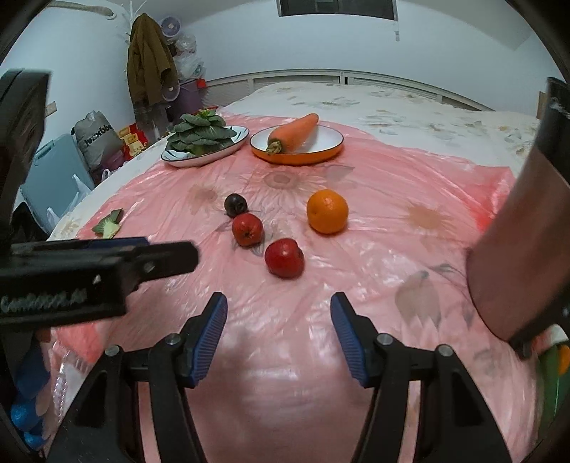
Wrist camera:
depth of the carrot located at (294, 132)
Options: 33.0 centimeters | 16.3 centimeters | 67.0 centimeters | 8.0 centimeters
33.0 centimeters
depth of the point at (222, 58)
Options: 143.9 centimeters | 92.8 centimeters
143.9 centimeters
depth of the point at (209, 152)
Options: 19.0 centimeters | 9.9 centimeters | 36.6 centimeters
36.6 centimeters
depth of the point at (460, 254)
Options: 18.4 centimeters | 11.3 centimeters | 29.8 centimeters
18.4 centimeters
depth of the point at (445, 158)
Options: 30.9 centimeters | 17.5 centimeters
30.9 centimeters
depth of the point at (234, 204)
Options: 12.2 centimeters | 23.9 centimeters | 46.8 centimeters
23.9 centimeters
